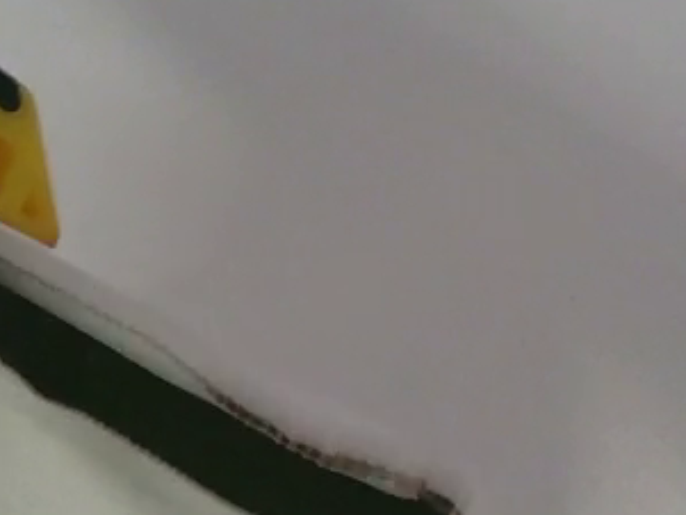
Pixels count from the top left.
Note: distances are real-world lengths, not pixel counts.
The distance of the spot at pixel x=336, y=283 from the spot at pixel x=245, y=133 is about 6.0 cm.
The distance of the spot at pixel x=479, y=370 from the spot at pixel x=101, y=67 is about 16.7 cm.
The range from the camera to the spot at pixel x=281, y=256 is 26.0 cm.
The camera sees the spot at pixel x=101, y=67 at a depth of 30.4 cm.
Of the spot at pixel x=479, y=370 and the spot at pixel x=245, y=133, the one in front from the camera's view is the spot at pixel x=479, y=370.
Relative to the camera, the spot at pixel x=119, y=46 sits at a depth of 30.5 cm.
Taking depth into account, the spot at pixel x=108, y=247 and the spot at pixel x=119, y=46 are 7.3 cm apart.
